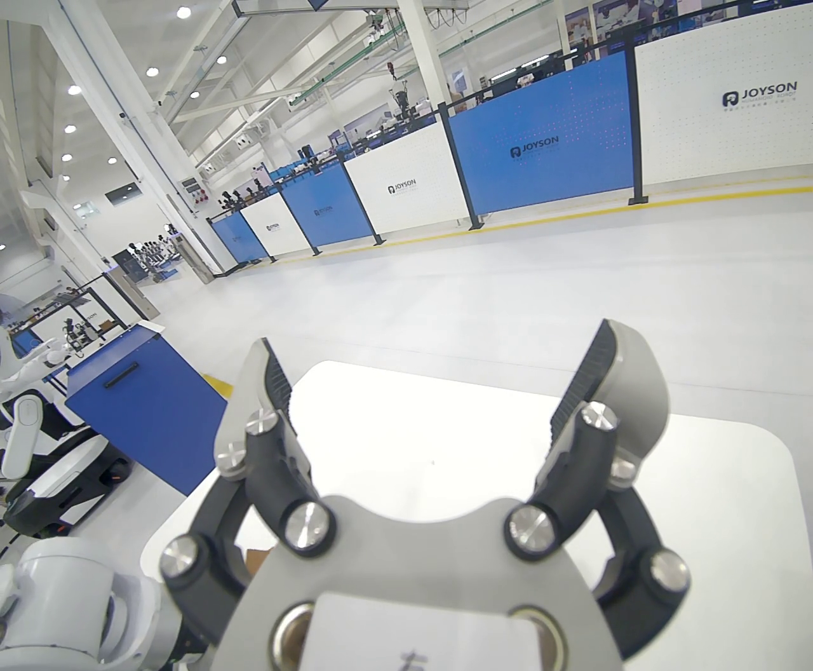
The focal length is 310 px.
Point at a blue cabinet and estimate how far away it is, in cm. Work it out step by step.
Position in the image: (146, 407)
Edges: (116, 447), (191, 365)
Size in the image = sqrt((191 - 116)^2 + (447 - 365)^2) = 111 px
Physical size ≈ 41.9 cm
Distance = focal length * physical size / size in the image = 310 * 41.9 / 111 = 117.0 cm
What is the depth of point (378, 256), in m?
3.84
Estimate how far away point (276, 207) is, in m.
4.97
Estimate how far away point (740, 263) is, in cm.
152.1
